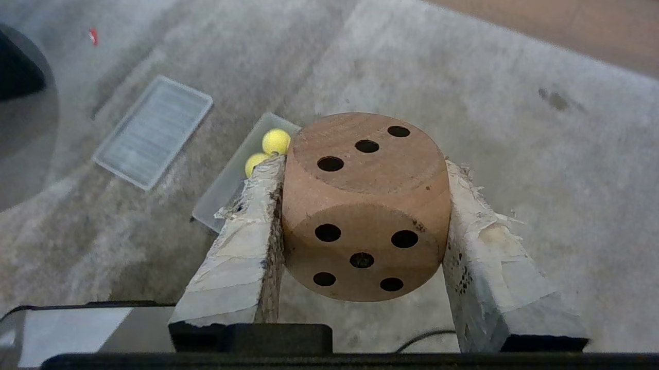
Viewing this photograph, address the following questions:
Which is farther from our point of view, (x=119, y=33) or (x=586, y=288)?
(x=119, y=33)

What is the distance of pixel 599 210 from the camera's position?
0.68 m

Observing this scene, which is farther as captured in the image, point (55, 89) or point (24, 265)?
point (55, 89)

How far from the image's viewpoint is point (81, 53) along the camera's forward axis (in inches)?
36.60

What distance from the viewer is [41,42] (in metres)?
0.96

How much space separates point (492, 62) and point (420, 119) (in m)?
0.25

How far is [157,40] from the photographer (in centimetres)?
92.1

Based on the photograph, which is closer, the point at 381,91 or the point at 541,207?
the point at 541,207

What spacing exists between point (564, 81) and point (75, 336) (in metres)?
1.06

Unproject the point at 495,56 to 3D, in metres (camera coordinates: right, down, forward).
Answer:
(0.419, -0.338, 0.836)

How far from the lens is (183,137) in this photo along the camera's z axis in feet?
2.62

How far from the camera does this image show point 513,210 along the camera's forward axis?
685 mm

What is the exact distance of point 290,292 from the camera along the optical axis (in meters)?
0.66

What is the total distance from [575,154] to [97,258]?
1077 mm

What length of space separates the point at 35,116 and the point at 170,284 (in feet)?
2.01

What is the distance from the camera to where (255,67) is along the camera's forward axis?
86.1cm

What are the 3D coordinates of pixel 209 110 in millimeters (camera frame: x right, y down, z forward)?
(-299, -194, 822)
